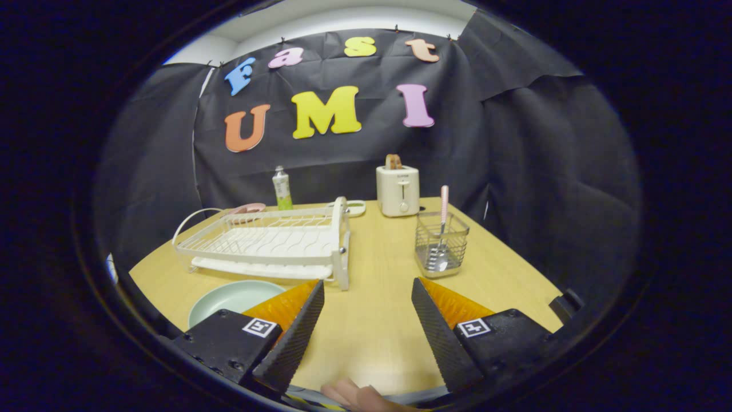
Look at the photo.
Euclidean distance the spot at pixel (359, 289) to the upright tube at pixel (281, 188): 533 mm
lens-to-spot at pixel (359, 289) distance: 286 mm
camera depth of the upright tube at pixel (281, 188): 633 mm
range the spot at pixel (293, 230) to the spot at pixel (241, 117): 899 mm
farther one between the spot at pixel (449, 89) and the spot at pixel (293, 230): The spot at pixel (449, 89)
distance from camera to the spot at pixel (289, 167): 846 mm
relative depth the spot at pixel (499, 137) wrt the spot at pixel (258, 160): -136 mm
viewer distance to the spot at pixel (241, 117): 731 mm
